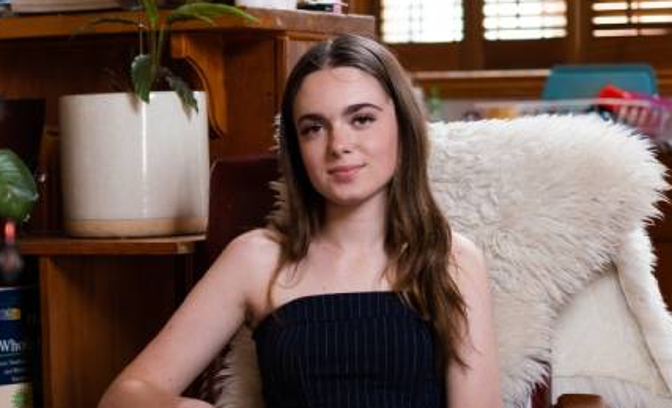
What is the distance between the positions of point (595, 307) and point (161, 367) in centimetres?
64

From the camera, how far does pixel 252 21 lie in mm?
2560

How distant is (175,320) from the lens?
2278 millimetres

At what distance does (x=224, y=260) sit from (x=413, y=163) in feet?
0.94

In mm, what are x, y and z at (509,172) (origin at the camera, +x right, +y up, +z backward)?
(245, 45, -2439)

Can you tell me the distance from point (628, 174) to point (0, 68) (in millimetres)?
1074

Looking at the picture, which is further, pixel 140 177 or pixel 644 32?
pixel 644 32

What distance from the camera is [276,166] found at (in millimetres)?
2432

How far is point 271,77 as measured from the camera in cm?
268

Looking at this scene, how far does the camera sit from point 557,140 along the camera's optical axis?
8.10 feet

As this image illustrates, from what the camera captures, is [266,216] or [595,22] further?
[595,22]

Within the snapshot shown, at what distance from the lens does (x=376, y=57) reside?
2280 mm

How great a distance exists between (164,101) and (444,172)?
430 millimetres

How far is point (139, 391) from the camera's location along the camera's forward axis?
2210 millimetres

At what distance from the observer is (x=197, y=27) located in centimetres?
258

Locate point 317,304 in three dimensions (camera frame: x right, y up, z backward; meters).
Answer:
(-0.02, -0.13, -2.24)

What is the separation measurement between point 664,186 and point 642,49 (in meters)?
2.88

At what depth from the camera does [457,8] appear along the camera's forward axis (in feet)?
18.3

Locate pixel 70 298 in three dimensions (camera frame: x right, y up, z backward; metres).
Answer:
(-0.41, -0.15, -2.60)

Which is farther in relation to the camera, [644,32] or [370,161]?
[644,32]

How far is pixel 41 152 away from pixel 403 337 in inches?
34.0
